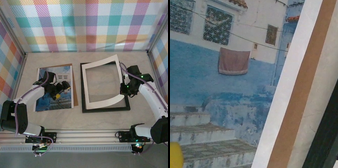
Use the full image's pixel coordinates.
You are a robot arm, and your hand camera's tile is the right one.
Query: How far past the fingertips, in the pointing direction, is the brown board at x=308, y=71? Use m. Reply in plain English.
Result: The fingertips would draw level with the brown board at x=308, y=71 after a forward move of 0.100m.
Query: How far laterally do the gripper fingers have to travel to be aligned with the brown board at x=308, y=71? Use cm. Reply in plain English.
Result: Compared with the fingertips, the brown board at x=308, y=71 sits off to the side by 2.6cm right.
